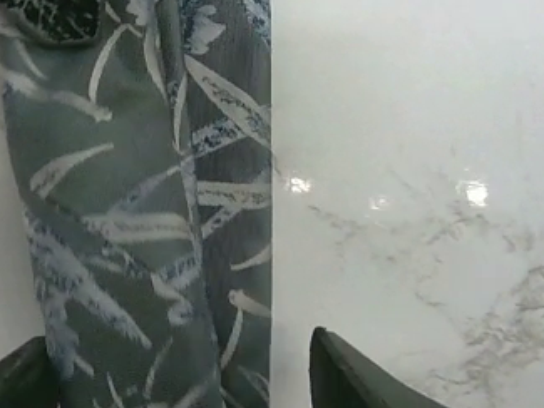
| pixel <51, 291> depth value | 12 centimetres |
| distance from camera to pixel <161, 139> | 13 centimetres |
| depth reading for pixel <293, 188> | 16 centimetres |
| closer: pixel <270, 77> or pixel <129, 67> | Pixel <129, 67> |
| pixel <287, 260> range from camera | 16 centimetres |
| straight-line distance pixel <293, 188> to pixel <129, 67> | 5 centimetres |
